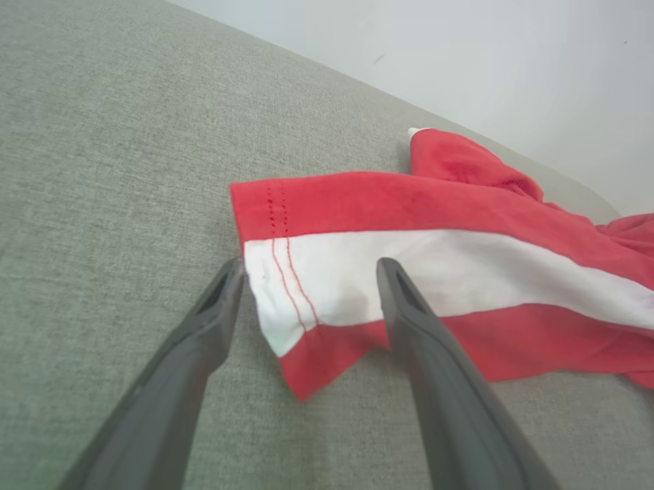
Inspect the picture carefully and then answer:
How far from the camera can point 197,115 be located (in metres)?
0.186

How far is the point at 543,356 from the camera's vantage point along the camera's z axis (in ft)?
0.560

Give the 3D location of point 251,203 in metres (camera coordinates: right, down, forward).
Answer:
(-0.028, -0.016, 0.123)

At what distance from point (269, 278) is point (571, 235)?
15.0 centimetres

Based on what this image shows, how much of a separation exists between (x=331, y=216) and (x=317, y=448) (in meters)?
0.086

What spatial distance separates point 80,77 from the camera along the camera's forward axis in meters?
0.164

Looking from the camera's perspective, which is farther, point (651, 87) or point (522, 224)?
point (651, 87)

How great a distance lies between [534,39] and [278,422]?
729 mm

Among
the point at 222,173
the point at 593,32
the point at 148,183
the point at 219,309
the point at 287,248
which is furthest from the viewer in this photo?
the point at 593,32

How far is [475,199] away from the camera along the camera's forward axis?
0.152 metres

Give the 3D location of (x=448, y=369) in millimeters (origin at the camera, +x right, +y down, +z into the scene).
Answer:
(26, 26, 70)

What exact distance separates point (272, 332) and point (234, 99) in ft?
0.556

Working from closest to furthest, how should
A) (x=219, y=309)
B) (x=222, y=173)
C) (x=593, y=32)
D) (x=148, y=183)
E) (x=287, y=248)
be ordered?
1. (x=219, y=309)
2. (x=287, y=248)
3. (x=148, y=183)
4. (x=222, y=173)
5. (x=593, y=32)

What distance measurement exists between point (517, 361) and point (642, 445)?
117 mm

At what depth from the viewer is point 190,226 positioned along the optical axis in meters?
0.139

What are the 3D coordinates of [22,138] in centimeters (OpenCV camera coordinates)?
(-12.7, -4.5, 12.7)

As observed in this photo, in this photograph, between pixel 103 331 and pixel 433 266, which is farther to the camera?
pixel 433 266

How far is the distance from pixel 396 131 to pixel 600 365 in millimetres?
229

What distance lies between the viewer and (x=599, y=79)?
64.9 cm

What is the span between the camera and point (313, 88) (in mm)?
288

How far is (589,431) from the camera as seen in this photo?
0.181m

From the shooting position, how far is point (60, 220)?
116 mm

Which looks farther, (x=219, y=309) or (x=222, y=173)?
(x=222, y=173)
